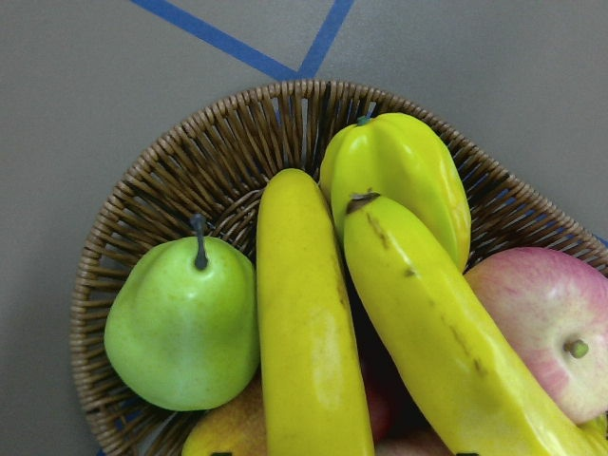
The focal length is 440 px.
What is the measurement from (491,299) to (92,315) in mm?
183

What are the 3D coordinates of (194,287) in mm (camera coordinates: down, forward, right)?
(23, 163, -41)

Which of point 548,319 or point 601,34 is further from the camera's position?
point 601,34

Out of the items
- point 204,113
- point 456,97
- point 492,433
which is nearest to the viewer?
point 492,433

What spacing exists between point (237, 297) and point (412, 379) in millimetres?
74

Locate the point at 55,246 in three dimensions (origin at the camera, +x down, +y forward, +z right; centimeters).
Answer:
(1.1, 23.7, -13.5)

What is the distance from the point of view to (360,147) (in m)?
0.195

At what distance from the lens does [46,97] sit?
0.240 m

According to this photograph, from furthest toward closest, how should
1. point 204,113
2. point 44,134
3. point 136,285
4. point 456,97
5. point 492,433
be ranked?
point 456,97, point 44,134, point 204,113, point 136,285, point 492,433

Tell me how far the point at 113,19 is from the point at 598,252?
29.4 centimetres

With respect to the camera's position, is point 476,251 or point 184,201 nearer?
point 184,201

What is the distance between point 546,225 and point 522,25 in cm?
13.2

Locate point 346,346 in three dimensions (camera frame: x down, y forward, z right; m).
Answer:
(0.045, 0.163, 0.016)

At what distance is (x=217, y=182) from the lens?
0.773 feet

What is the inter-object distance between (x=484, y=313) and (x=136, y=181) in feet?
0.526

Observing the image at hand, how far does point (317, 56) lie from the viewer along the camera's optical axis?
0.259m

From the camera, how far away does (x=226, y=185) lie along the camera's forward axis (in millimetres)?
236

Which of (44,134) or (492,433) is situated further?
(44,134)

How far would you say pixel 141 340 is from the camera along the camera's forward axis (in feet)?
0.562

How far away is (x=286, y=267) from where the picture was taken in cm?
17.6

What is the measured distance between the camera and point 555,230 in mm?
235

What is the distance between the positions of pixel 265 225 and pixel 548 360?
0.136m

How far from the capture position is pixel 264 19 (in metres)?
0.256
